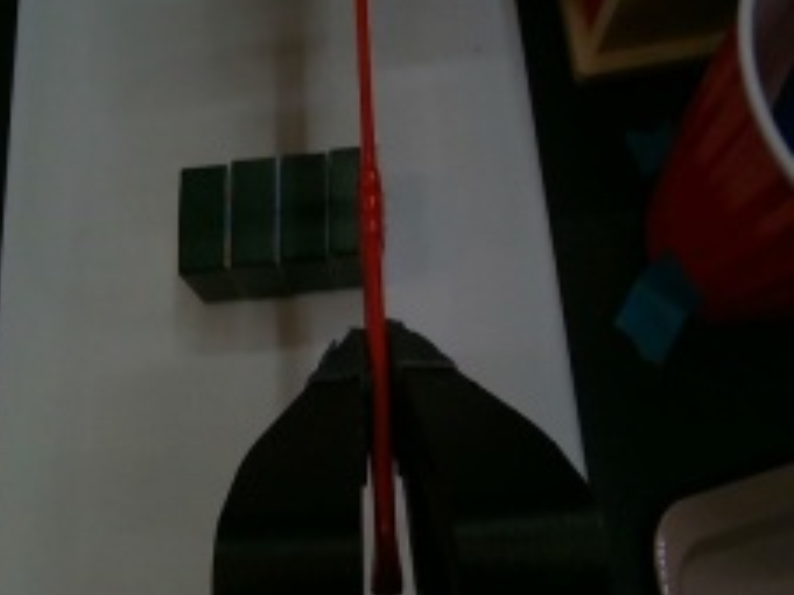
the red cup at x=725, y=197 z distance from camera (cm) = 18.1
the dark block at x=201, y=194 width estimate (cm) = 1.9
